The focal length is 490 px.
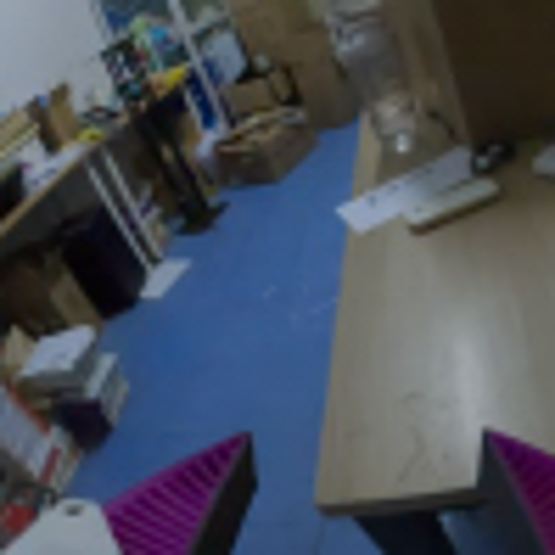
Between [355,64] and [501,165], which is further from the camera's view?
[355,64]

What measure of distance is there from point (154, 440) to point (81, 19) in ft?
9.759

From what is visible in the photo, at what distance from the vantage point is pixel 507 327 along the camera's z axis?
38.5 cm

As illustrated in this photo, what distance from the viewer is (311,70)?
3.049 meters

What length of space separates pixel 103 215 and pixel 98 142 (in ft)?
1.174

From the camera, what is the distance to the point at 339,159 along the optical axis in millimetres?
2757

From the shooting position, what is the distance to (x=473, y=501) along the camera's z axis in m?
0.302

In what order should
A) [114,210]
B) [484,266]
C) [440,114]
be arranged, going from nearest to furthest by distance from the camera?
[484,266] → [440,114] → [114,210]

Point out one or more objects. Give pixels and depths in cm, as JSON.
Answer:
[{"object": "tabletop", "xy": [512, 327], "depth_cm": 38.2}]

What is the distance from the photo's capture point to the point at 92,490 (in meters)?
1.428

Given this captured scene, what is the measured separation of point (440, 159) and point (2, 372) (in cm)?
142.6

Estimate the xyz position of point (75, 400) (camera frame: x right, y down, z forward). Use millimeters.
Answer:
(-713, 428, 1569)

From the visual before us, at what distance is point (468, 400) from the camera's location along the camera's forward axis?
347 millimetres

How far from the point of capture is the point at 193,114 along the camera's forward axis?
3.125 m

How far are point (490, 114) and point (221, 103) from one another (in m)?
2.902

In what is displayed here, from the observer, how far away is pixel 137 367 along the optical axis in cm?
190.2

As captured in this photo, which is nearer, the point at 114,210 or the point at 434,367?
the point at 434,367

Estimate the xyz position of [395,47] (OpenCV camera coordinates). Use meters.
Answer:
(0.170, -0.350, 0.673)
